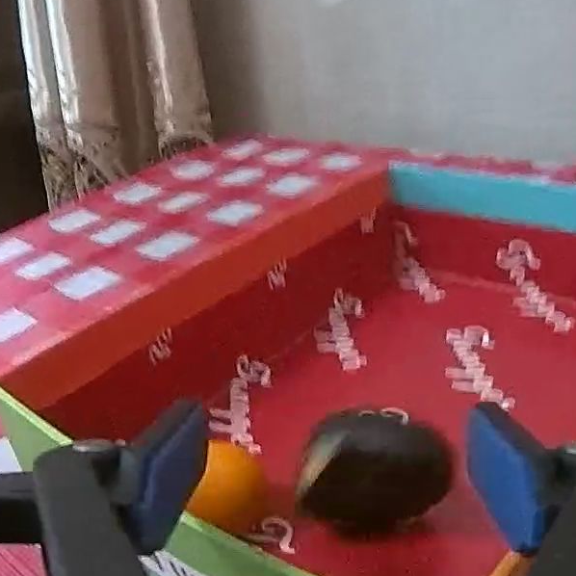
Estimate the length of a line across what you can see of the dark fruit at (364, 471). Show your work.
Physical span ≈ 4.3 cm
Edges: (303, 453), (445, 495)
Apparent span = √((445 - 303)² + (495 - 453)²) = 148 px
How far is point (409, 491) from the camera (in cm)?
19.3
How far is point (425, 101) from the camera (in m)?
0.633
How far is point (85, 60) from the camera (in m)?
0.677
